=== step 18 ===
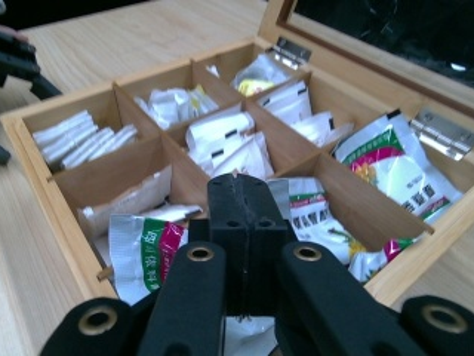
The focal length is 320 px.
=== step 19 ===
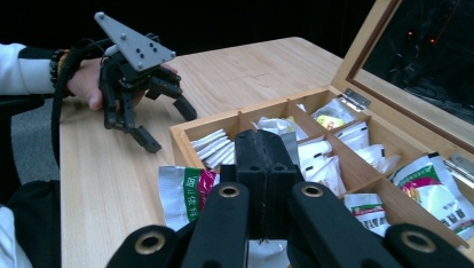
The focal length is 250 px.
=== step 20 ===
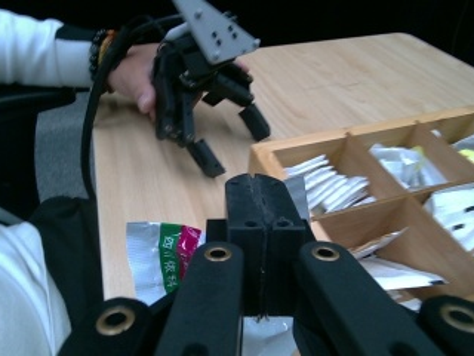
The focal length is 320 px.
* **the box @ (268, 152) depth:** 240 millimeters.
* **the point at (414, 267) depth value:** 218 millimeters.
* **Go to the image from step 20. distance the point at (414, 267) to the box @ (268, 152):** 125 millimeters.
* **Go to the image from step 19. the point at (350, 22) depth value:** 1400 millimeters.
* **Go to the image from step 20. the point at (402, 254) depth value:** 225 millimeters.
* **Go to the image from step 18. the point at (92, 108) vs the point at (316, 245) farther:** The point at (92, 108).
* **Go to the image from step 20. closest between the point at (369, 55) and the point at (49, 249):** The point at (49, 249).
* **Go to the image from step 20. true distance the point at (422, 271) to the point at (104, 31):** 367 millimeters.
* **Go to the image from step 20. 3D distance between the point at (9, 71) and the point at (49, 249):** 192 millimeters.
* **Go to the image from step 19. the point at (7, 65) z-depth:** 323 millimeters.
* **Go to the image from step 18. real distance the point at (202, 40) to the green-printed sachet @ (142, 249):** 407 millimeters.
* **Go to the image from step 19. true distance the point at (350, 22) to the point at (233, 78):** 1222 millimeters.
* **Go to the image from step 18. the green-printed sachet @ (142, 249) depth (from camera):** 121 millimeters.
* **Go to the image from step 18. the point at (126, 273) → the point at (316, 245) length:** 78 millimeters.
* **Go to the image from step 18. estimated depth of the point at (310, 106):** 267 millimeters.
